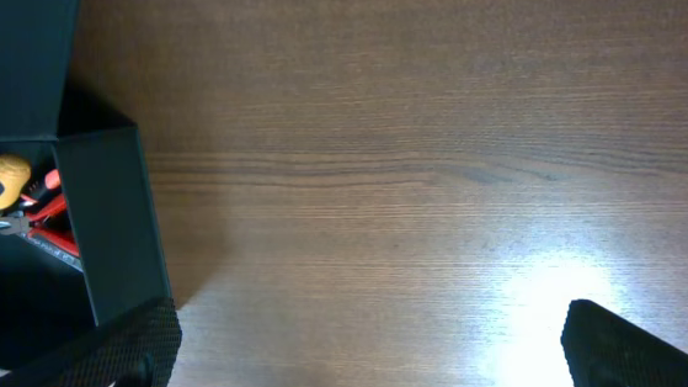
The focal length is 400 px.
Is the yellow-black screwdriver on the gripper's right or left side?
left
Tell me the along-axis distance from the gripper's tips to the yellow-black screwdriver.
0.218 m
